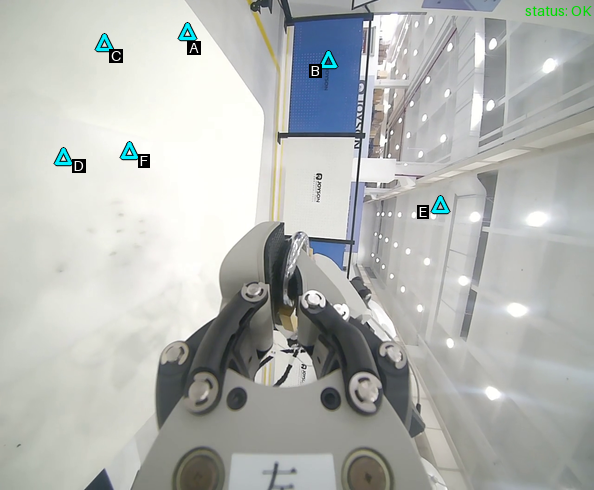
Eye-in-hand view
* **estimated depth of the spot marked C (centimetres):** 17.9
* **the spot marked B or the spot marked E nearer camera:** spot marked B
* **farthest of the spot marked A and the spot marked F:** spot marked A
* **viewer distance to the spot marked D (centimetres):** 17.0
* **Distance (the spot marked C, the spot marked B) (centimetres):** 323.4
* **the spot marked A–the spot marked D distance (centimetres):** 24.0
